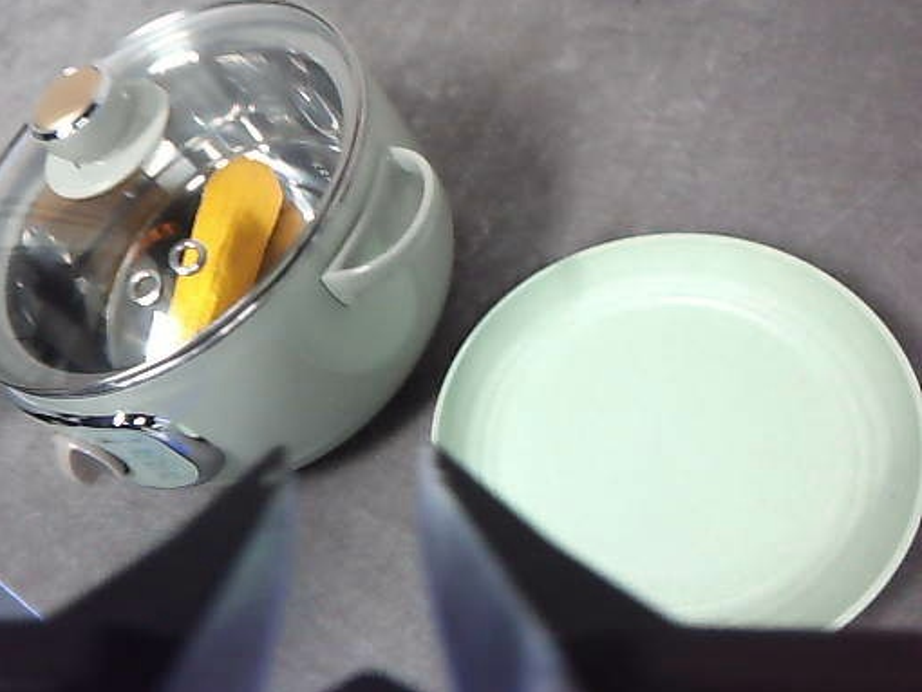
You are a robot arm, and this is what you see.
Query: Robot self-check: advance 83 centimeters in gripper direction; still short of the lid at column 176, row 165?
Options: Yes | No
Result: No
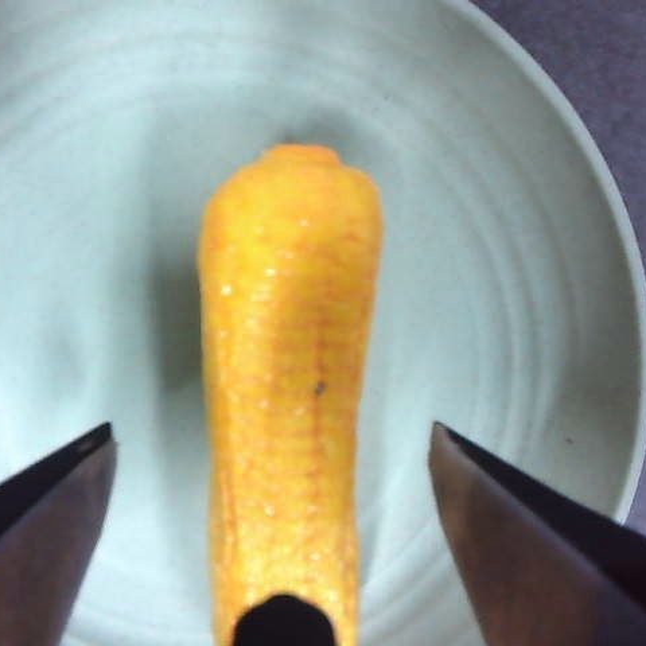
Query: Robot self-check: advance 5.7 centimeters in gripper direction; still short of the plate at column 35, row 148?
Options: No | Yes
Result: No
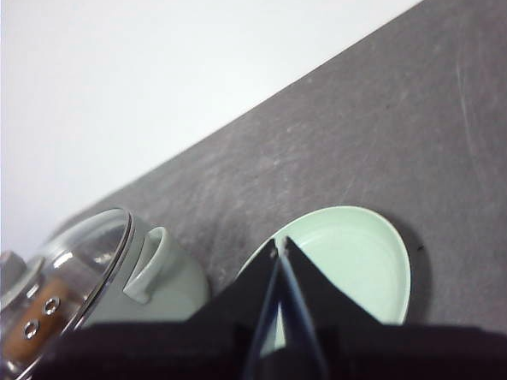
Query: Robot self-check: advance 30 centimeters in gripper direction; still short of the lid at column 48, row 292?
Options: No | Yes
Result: No
